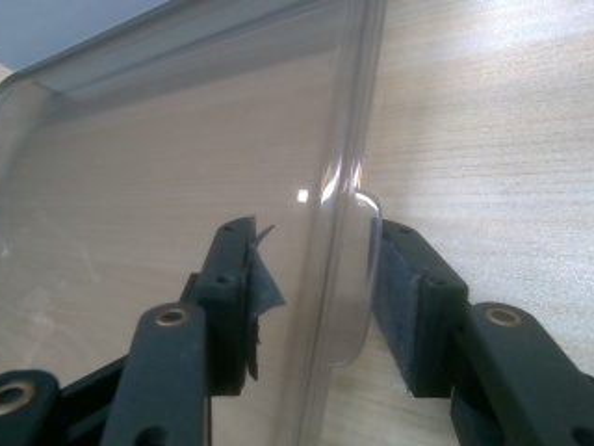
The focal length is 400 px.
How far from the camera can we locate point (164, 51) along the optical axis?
0.23m

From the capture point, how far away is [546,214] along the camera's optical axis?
106 mm

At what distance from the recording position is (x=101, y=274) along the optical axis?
0.603 ft

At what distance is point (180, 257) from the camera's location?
163 millimetres

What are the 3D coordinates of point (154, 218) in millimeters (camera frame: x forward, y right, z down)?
(179, -64, -2)

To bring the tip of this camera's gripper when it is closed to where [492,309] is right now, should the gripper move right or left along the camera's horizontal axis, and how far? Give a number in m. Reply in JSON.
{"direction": "right", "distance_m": 0.030}

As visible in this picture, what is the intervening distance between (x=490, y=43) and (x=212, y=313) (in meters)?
0.12

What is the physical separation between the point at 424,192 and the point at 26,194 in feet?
0.82

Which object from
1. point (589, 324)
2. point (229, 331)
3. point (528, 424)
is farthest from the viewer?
point (589, 324)

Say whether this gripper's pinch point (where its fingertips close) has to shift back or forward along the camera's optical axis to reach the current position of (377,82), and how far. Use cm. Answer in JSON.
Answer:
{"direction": "forward", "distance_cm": 3.2}

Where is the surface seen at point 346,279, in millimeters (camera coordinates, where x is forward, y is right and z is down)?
(100, 12, 14)

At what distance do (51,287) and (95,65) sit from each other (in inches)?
6.03

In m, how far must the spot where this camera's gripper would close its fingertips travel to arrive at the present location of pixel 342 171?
0.03

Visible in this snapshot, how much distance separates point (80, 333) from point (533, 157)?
7.31 inches

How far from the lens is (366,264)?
0.10 metres

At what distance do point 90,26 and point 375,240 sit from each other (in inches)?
9.44

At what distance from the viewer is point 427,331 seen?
0.236 ft

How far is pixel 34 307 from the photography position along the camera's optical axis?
20.1 cm

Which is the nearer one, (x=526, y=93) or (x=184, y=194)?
(x=526, y=93)

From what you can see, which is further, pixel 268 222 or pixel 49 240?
pixel 49 240

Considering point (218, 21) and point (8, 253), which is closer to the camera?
point (218, 21)

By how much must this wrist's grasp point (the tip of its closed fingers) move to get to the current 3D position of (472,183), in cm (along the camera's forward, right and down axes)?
(0.5, 4.7, -1.8)

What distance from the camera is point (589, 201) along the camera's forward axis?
0.10m

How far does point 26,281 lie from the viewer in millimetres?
214

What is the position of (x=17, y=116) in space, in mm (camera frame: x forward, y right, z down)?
(314, -227, -87)

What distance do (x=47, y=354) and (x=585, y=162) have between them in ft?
0.72

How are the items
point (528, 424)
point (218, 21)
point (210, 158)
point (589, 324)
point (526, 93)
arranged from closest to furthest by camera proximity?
point (528, 424), point (589, 324), point (526, 93), point (210, 158), point (218, 21)
